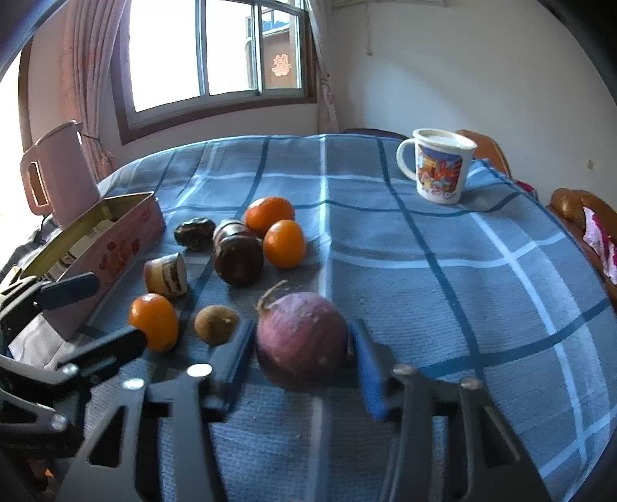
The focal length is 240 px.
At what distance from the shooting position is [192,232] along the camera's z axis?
0.208 metres

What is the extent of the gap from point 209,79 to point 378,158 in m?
1.514

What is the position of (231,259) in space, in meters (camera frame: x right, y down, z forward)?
(-0.052, -0.004, 0.170)

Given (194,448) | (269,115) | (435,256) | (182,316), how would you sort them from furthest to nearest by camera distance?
(269,115) > (435,256) > (182,316) > (194,448)

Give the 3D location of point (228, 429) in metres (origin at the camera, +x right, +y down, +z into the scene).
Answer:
(-0.039, 0.088, 0.099)

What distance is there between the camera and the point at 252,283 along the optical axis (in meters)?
0.183

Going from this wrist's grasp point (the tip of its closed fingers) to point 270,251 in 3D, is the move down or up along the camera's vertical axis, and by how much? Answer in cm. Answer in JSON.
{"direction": "up", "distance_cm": 4.6}

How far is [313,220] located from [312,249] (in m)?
0.052

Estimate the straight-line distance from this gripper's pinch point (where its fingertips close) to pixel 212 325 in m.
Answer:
0.054

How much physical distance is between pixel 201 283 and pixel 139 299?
0.062m

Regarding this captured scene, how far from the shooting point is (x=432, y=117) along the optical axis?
1.696 meters

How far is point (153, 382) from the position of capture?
0.380 ft

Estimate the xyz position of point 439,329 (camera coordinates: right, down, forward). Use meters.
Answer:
(0.096, 0.045, 0.139)

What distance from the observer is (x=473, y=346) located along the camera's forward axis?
122 mm

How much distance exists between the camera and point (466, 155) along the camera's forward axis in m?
0.232

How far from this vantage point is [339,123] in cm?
229.9

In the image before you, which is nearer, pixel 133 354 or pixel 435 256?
pixel 133 354

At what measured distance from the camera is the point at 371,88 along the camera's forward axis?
1857mm

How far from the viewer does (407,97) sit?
1716mm

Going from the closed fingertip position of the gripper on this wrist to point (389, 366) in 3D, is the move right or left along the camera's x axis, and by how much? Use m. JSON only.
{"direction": "right", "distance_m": 0.032}

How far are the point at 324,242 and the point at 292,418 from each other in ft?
0.487

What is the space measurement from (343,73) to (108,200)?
264.2 cm

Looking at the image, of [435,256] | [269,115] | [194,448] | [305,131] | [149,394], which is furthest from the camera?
[305,131]

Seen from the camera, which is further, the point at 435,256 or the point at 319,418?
the point at 435,256

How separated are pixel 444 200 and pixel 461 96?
2226 mm

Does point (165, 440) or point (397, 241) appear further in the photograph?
point (397, 241)

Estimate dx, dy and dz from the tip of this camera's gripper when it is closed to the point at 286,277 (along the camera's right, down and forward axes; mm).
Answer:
(-13, -26, 58)
